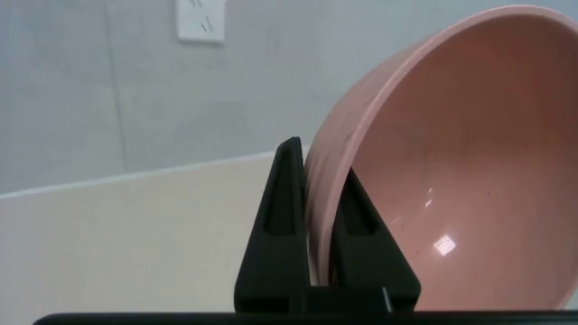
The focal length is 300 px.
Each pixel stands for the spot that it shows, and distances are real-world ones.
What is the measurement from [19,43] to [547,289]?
1.984 ft

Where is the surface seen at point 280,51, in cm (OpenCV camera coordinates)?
(-1.2, -24.5, 64.0)

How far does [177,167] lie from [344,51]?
19.36 inches

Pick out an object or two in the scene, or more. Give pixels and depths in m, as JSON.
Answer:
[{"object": "wall itself", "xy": [262, 99], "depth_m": 0.684}]

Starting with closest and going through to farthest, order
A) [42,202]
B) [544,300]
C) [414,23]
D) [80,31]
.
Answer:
[544,300] < [80,31] < [42,202] < [414,23]

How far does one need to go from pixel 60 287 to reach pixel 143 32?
1.315 feet

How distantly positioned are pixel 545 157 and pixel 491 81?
51mm

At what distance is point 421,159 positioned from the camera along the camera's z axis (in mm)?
166

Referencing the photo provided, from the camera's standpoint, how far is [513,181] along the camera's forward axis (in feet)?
0.519

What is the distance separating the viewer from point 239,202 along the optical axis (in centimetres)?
63.3

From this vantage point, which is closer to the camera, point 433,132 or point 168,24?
point 433,132

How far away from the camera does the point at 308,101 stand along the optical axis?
0.757 meters

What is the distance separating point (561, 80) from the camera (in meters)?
0.124

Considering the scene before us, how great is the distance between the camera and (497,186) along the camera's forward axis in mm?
162

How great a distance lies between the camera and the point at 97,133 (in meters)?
0.547

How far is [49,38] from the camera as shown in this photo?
1.390 ft

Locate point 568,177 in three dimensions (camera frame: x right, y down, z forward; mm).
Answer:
(138, 6, 142)

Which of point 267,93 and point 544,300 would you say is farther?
point 267,93
